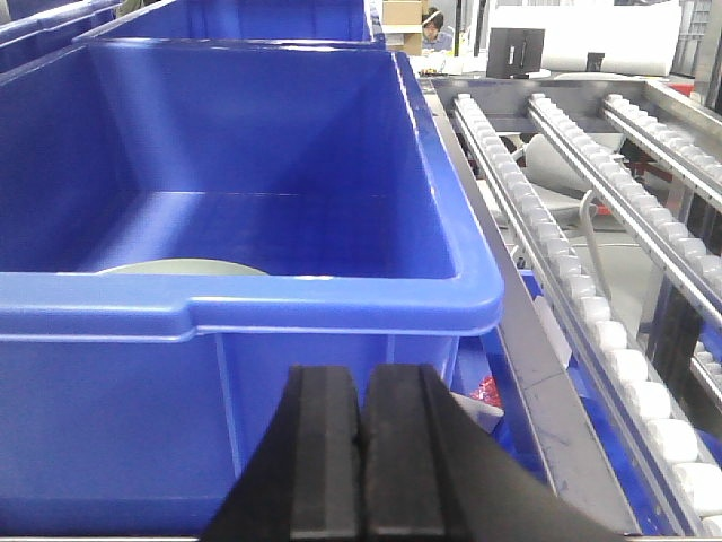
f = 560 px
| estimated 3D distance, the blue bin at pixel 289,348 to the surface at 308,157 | 44.6 centimeters. |
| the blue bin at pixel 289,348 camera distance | 22.6 centimeters. |
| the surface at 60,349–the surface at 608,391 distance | 39.1 centimeters. |
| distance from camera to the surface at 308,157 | 64.5 centimeters. |
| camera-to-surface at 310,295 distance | 20.9 centimeters. |
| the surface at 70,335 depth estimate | 20.2 centimeters. |
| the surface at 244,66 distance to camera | 59.2 centimeters. |
